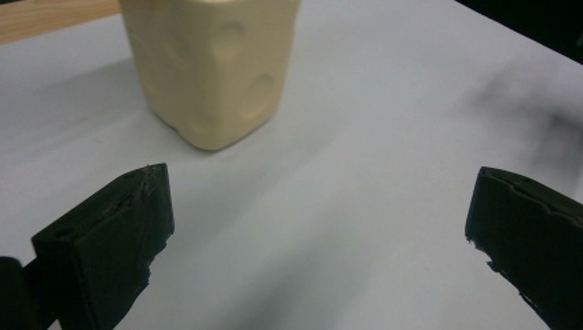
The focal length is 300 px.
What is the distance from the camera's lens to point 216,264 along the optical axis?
6.64 inches

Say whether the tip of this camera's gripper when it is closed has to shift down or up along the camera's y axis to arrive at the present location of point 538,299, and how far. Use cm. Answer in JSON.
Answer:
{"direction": "down", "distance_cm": 2.3}

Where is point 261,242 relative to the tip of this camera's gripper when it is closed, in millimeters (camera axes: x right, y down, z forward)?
(-28, 41, 69)

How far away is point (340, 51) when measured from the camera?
12.81 inches

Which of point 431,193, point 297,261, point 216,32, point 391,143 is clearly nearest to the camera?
point 216,32

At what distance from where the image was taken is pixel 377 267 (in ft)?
0.61

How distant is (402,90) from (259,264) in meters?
0.23

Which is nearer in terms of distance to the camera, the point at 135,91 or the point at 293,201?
the point at 293,201

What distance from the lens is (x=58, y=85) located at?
0.22 m

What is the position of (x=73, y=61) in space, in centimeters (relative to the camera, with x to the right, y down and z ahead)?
(-17.7, -8.5, 24.1)

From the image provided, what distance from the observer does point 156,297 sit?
0.502 feet

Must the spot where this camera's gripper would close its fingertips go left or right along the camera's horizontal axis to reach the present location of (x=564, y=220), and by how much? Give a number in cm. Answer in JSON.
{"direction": "right", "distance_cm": 4.6}

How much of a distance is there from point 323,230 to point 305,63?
18.0cm

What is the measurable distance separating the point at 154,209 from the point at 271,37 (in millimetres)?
121

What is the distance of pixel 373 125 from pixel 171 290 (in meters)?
0.20

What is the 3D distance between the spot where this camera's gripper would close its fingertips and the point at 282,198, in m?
0.09

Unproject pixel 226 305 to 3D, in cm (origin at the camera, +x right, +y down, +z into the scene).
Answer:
(-3.4, 7.5, 15.7)

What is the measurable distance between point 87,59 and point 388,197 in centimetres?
26.7

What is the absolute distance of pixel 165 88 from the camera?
0.593 ft

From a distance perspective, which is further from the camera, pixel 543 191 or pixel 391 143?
pixel 391 143

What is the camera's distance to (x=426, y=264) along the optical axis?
7.64 inches

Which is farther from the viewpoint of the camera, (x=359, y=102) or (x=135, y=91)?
(x=359, y=102)

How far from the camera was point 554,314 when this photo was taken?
2.47 inches

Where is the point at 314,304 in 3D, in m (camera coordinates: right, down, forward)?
(0.013, 0.078, 0.166)

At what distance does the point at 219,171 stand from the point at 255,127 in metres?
0.04

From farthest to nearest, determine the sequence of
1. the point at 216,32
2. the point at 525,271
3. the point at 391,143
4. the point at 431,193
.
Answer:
1. the point at 391,143
2. the point at 431,193
3. the point at 216,32
4. the point at 525,271

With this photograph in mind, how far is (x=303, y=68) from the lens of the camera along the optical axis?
0.969 feet
